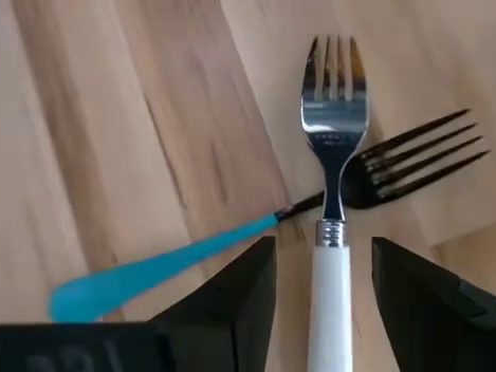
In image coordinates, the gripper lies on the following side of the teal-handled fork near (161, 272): right.
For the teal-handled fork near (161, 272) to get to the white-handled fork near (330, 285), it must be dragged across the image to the right.
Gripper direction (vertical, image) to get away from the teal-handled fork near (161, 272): up.
